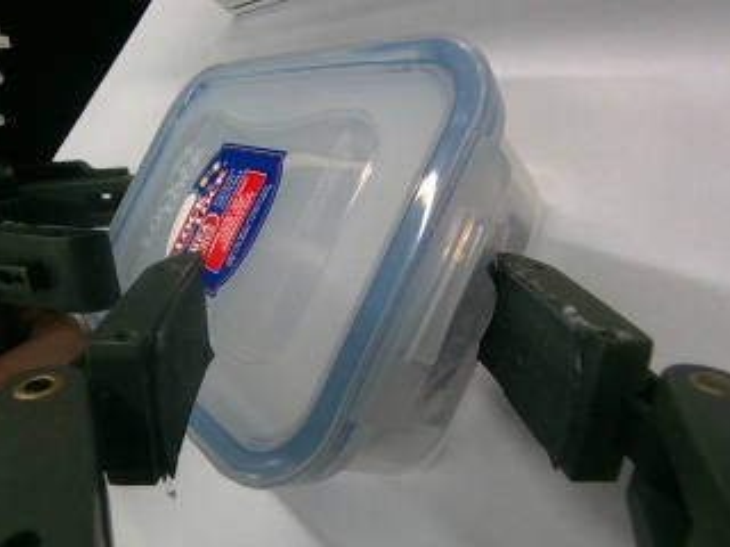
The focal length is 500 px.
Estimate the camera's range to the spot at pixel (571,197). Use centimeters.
12.3 cm
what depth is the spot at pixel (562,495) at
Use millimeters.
99 mm
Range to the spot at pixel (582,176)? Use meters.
0.124 m
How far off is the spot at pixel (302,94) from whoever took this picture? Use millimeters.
116 mm
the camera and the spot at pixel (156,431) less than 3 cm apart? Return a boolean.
false
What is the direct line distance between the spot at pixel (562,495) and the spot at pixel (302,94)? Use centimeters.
10.2 cm
